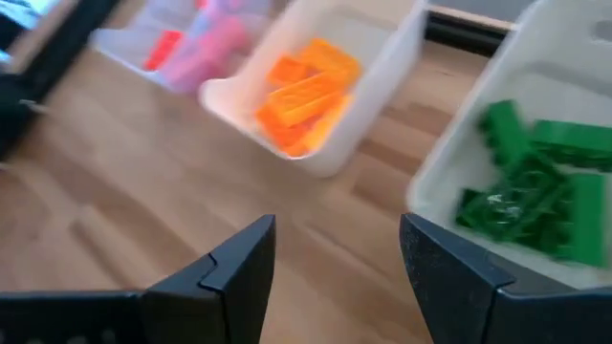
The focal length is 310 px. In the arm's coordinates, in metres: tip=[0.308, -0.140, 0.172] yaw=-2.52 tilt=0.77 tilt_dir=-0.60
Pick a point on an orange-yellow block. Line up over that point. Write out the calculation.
Orange-yellow block: at (323, 56)
Going straight down, the gripper lands at: (390, 263)
Error right in the picture: about -0.051 m
Error up in the picture: about 0.212 m
Picture right, in the arm's axes = (cos(yaw), sin(yaw)) = (cos(-2.52), sin(-2.52)) = (-0.813, -0.582)
Picture up, in the arm's axes = (-sin(yaw), cos(yaw)) = (0.582, -0.813)
Move = error right * picture right + error up * picture up = -0.051 * (-0.813, -0.582) + 0.212 * (0.582, -0.813) = (0.165, -0.143) m
New position = tip + move = (0.308, -0.140) + (0.165, -0.143) = (0.473, -0.283) m
Distance to move = sqrt(0.165^2 + (-0.143)^2) = 0.218 m
Lined up already (within 0.02 m)? 0.218 >= 0.02, so no
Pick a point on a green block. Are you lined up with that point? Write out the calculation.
Green block: at (500, 124)
Going straight down, the gripper lands at: (390, 263)
Error right in the picture: about 0.098 m
Error up in the picture: about 0.103 m
Picture right, in the arm's axes = (cos(yaw), sin(yaw)) = (cos(-2.52), sin(-2.52)) = (-0.813, -0.582)
Picture up, in the arm's axes = (-sin(yaw), cos(yaw)) = (0.582, -0.813)
Move = error right * picture right + error up * picture up = 0.098 * (-0.813, -0.582) + 0.103 * (0.582, -0.813) = (-0.020, -0.141) m
New position = tip + move = (0.308, -0.140) + (-0.020, -0.141) = (0.288, -0.281) m
Distance to move = sqrt((-0.020)^2 + (-0.141)^2) = 0.142 m
Lined up (within 0.02 m)? 0.142 >= 0.02, so no
